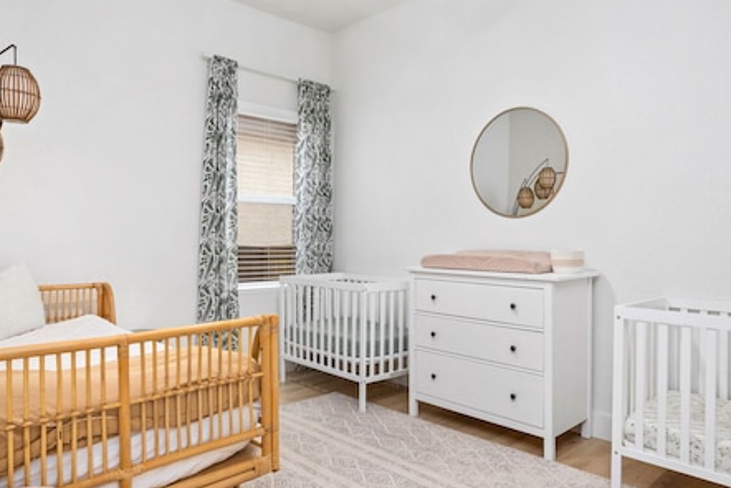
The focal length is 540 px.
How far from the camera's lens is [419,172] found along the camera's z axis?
385cm

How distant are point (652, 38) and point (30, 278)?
134 inches

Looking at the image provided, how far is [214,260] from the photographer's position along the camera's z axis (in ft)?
12.3

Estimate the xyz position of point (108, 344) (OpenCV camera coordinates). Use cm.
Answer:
(-74, 29, 159)

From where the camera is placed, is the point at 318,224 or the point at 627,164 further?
the point at 318,224

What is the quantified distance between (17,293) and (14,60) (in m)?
1.29

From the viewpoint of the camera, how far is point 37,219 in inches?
124

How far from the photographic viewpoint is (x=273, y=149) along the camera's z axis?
4232mm

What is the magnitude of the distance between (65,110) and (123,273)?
3.35 ft

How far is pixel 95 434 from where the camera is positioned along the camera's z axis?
1.58 meters

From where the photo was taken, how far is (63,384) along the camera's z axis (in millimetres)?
1576

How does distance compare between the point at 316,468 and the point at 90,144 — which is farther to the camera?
the point at 90,144

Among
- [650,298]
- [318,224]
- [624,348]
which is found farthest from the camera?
[318,224]

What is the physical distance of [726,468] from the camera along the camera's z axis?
6.32 ft

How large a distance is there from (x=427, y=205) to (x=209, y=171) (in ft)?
4.97

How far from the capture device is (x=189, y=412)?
1.75m

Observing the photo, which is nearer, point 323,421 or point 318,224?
point 323,421

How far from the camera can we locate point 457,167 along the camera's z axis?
11.8 feet

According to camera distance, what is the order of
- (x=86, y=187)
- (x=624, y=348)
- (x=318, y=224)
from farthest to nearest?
(x=318, y=224) → (x=86, y=187) → (x=624, y=348)

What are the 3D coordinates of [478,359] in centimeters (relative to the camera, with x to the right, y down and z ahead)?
(61, 62, 285)

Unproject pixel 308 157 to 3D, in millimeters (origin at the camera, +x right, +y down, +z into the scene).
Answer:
(-441, -671, 4282)

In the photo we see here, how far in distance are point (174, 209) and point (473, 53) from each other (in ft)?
7.29

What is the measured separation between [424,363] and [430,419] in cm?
34
